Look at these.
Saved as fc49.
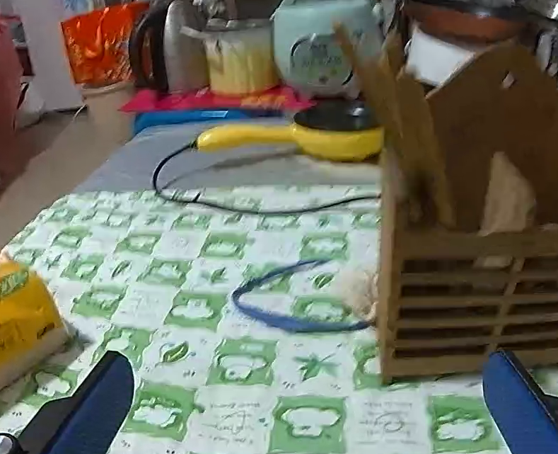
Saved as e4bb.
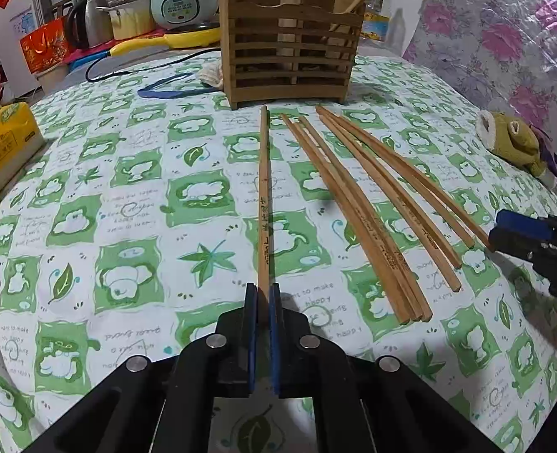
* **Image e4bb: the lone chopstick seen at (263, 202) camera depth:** 0.168m
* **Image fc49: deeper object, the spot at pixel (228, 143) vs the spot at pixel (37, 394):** the spot at pixel (228, 143)
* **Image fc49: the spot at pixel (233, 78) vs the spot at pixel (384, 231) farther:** the spot at pixel (233, 78)
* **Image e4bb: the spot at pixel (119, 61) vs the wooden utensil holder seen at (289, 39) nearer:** the wooden utensil holder seen at (289, 39)
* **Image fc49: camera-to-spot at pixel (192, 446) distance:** 0.230m
